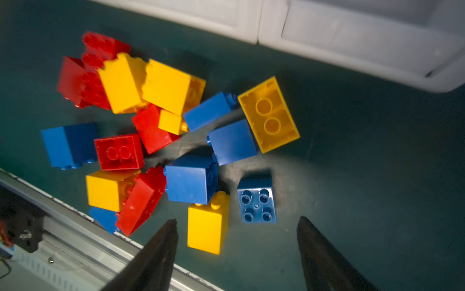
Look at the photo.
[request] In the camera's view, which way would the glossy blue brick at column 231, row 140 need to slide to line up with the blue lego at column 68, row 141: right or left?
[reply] Left
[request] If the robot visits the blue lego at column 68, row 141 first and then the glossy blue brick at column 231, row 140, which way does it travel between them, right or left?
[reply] Right
